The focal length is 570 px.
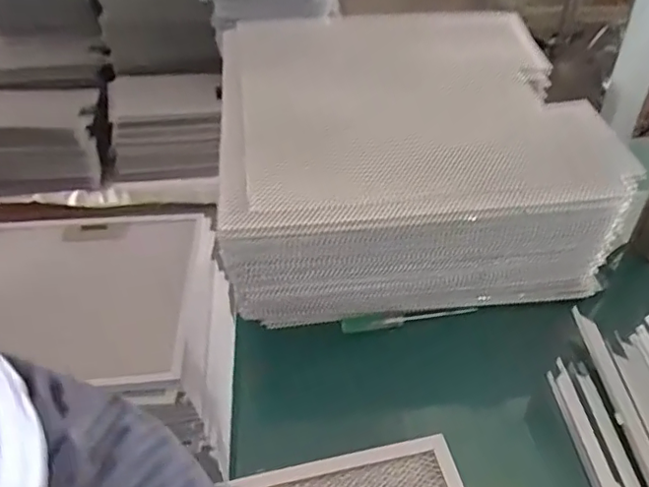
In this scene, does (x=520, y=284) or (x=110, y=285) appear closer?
(x=520, y=284)

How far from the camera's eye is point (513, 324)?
560 mm

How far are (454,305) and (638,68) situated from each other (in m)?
0.327

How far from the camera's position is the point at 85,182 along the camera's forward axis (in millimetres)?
1667

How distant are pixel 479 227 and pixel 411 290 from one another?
0.289 ft

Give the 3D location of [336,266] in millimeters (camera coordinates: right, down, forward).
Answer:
(11, 20, 485)

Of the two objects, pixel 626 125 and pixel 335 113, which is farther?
pixel 335 113

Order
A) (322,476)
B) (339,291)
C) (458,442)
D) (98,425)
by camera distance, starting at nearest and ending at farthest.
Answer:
(98,425), (322,476), (339,291), (458,442)

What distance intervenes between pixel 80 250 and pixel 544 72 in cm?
72.8

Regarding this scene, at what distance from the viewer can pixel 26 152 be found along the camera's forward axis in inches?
62.90

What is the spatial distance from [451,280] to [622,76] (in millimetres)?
314

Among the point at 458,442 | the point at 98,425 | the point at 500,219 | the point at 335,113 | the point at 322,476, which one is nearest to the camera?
the point at 98,425

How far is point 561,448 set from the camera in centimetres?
59.1

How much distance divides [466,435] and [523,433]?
2.48 inches

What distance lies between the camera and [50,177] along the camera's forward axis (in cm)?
167.4

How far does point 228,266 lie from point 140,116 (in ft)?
4.272

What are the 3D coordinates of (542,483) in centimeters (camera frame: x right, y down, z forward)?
(24.3, 26.9, 60.2)

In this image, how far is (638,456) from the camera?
1.327 ft

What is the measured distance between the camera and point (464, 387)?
1.963 feet

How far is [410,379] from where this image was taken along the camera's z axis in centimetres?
59.7

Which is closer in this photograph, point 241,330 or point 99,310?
point 241,330

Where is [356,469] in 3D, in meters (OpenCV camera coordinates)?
(0.024, 0.169, 0.415)

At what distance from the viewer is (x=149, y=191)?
1.880m
